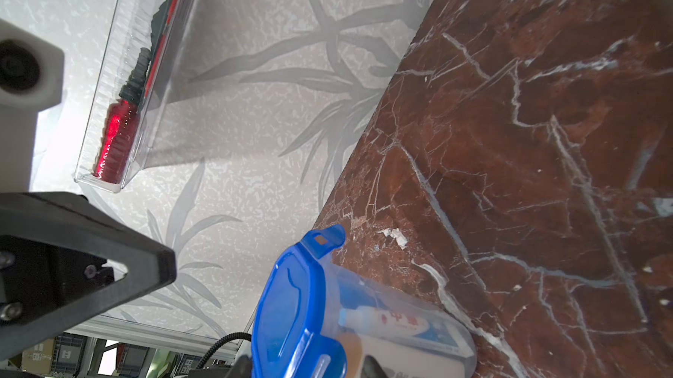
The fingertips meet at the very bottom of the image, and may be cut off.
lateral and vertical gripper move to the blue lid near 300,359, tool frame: 2 mm left, 24 mm down
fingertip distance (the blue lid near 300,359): 31 mm
